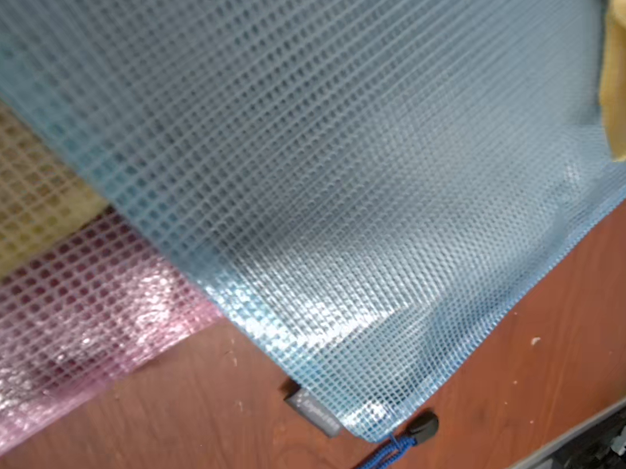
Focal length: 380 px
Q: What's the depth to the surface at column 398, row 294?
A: Roughly 0.148 meters from the viewpoint.
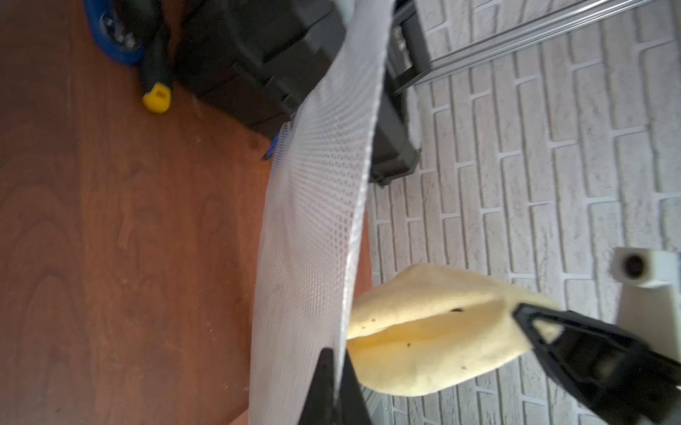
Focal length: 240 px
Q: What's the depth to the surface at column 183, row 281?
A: Roughly 0.255 meters from the viewpoint.
